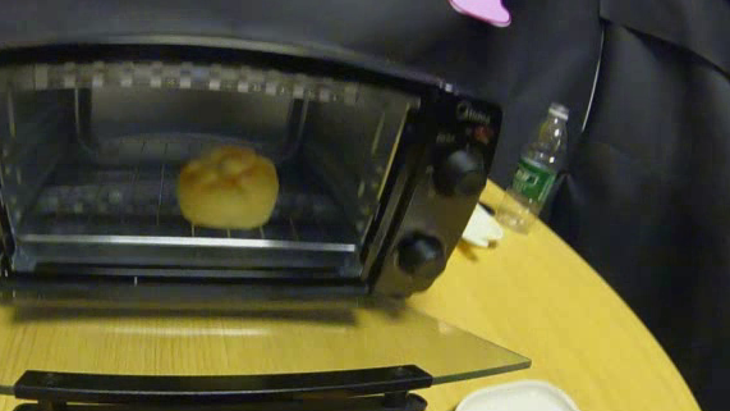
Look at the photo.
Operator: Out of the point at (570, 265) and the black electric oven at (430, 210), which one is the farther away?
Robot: The point at (570, 265)
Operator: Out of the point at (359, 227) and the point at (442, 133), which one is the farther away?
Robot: The point at (359, 227)
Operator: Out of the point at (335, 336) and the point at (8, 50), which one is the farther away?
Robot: The point at (335, 336)
